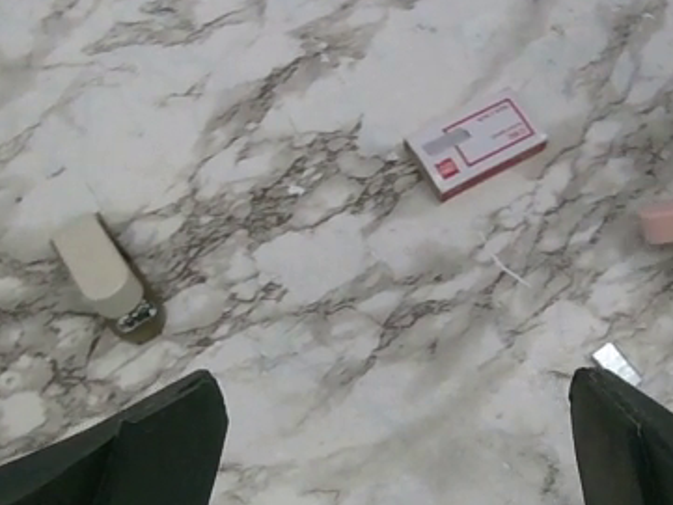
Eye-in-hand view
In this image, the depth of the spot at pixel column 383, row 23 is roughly 438 millimetres.
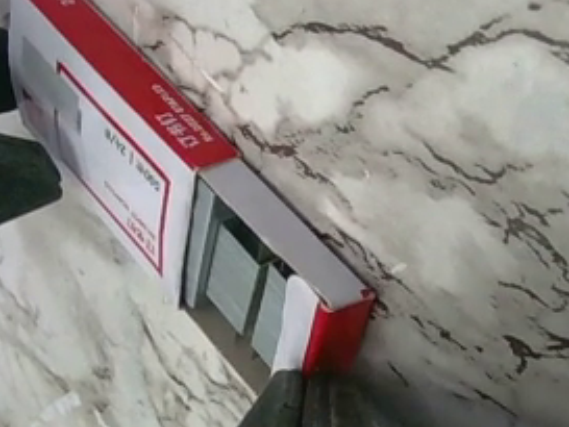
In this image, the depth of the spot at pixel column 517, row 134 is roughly 101 millimetres.
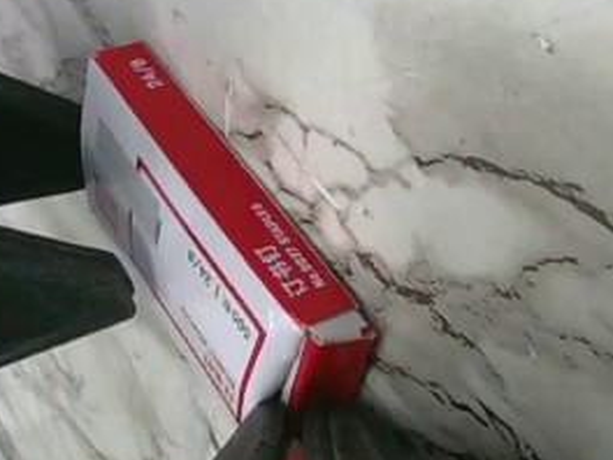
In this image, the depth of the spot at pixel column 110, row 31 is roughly 180 millimetres.
